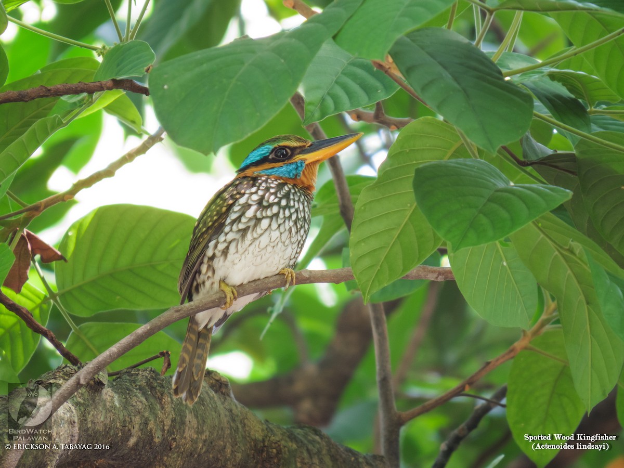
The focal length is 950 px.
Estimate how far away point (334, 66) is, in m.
0.564
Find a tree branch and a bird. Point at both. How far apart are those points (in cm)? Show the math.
Tree branch: pixel (213, 302), depth ≈ 60.0 cm
Bird: pixel (247, 239), depth ≈ 74.8 cm
Offset across the image ≈ 4.0 cm
Depth offset = 74.8 − 60.0 = 14.8 cm
Distance = √(offset across the image² + depth offset²) = √(4.0² + 14.8²) = 15.3 cm
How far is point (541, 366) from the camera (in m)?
0.722
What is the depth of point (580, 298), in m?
0.584
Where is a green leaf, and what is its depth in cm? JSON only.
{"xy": [397, 208], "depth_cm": 57.9}
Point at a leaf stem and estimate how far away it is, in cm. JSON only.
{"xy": [52, 35], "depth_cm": 62.1}
